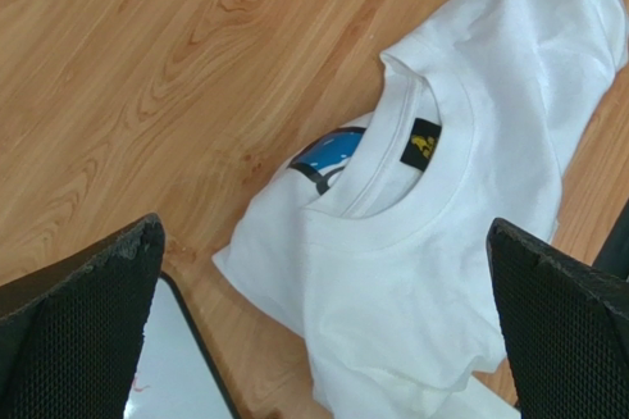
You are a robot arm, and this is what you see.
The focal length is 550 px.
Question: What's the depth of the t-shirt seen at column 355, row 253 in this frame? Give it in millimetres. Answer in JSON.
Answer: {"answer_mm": 370}

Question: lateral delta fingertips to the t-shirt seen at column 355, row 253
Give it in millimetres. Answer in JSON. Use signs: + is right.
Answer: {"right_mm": 19}

